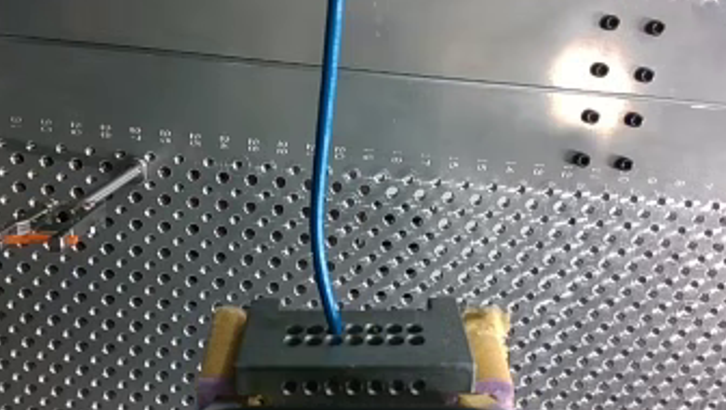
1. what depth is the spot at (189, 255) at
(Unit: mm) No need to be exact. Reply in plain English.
Looks like 470 mm.
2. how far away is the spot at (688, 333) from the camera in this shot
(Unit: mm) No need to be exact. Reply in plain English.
Roughly 497 mm from the viewpoint.
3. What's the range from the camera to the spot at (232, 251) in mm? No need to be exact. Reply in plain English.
468 mm, roughly.
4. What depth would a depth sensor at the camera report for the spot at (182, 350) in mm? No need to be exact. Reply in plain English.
486 mm.
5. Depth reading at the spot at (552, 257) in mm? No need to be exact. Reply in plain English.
Its depth is about 479 mm.
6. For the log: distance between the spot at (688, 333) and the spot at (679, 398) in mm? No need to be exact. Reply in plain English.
They're about 56 mm apart.
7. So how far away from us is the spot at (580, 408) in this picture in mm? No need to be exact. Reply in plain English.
The depth is 512 mm.
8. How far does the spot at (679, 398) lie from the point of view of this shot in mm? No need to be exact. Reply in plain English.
511 mm from the camera.
